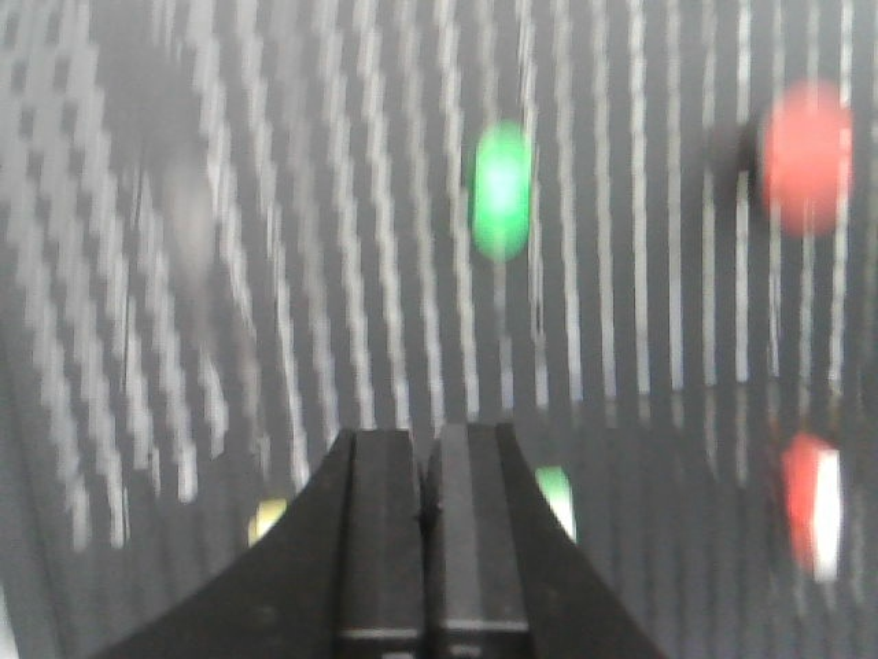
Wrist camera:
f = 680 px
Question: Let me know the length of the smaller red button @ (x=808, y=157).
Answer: 65 mm

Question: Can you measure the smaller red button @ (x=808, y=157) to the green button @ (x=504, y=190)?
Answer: 124 mm

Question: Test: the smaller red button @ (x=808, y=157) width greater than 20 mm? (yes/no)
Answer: Yes

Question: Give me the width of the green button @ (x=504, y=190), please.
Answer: 24 mm

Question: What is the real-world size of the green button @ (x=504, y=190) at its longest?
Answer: 59 mm

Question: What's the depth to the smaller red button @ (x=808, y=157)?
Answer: 274 mm

